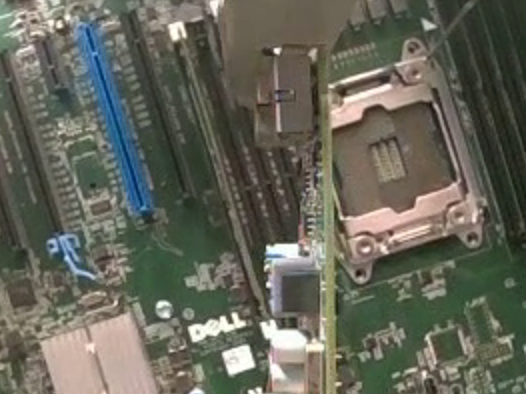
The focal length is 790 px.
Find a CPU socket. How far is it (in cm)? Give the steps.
Position in the image: (407, 179)
Edges: (365, 74), (420, 245)
Apparent size = √((420 − 365)² + (245 − 74)²) = 180 px
Real size ≈ 8.4 cm
Depth = focal length × real size ÷ apparent size = 790 × 8.4 ÷ 180 = 36.9 cm
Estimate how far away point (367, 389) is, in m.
0.374
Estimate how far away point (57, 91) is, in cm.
36.3
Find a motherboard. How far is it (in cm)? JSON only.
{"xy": [87, 205], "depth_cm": 36.8}
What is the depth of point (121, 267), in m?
0.369
